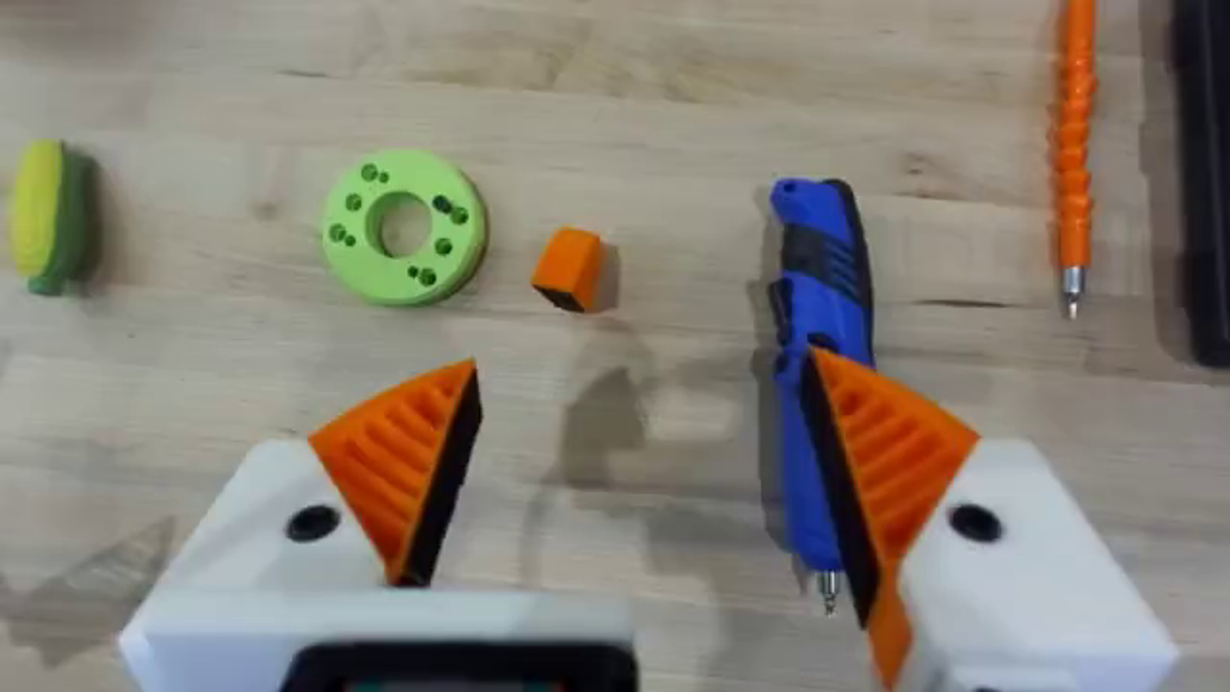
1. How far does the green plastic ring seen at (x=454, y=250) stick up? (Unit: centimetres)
I'd say 2.2 cm.
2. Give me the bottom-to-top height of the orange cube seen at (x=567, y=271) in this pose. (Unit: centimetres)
I'd say 8.9 cm.
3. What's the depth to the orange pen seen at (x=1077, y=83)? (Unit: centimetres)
I'd estimate 39.0 cm.
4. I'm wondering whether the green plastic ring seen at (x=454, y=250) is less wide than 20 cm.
Yep.
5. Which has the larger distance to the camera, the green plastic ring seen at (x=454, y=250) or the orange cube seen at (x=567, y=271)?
The green plastic ring is further away.
